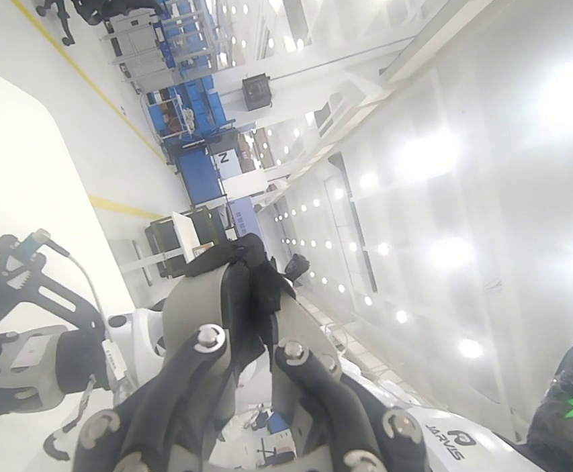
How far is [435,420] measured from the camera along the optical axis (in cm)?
47.8

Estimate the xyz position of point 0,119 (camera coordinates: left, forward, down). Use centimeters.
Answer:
(51.2, 51.5, -20.4)

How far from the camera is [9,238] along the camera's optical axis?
0.658ft

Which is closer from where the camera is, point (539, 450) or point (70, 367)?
point (70, 367)

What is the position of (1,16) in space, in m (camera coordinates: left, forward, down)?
(1.826, 1.926, -1.373)

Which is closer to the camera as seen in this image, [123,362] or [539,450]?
[123,362]

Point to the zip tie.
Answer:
(251,258)

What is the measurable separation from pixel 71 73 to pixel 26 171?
118.16 inches

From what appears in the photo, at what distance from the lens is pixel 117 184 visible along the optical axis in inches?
114.00

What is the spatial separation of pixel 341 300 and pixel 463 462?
22.441 ft

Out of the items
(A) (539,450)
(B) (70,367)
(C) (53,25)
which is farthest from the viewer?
(C) (53,25)

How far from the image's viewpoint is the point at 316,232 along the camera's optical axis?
23.211 ft

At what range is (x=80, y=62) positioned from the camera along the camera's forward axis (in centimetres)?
307.6

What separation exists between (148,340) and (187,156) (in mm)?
6345

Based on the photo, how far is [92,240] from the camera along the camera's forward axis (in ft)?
2.230

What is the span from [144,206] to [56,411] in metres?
3.451

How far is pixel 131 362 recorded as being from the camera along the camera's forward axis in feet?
0.757

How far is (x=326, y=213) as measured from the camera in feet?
23.170
